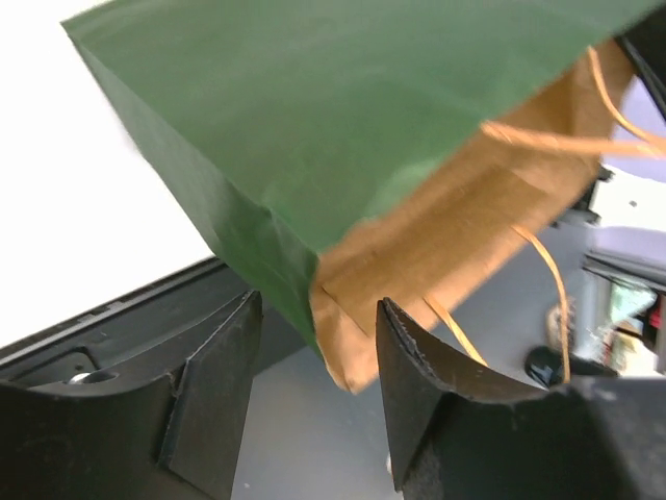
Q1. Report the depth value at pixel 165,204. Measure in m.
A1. 0.357 meters

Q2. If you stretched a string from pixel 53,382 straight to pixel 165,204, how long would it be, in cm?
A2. 17.6 centimeters

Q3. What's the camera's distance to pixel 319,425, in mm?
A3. 514 millimeters

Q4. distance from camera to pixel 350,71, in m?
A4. 0.161 meters

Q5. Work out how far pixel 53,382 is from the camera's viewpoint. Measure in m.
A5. 0.339 meters

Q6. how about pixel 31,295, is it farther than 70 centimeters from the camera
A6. No

